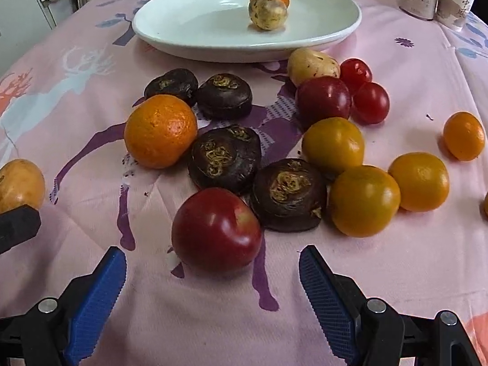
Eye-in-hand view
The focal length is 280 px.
the red tomato at (215, 231) measured width: 4.1 centimetres
closest between the red tomato at (215, 231) and the white plate: The red tomato
depth of the orange at (161, 129): 15.1 centimetres
the orange at (161, 129) → the can at (420, 7) length: 44.5 centimetres
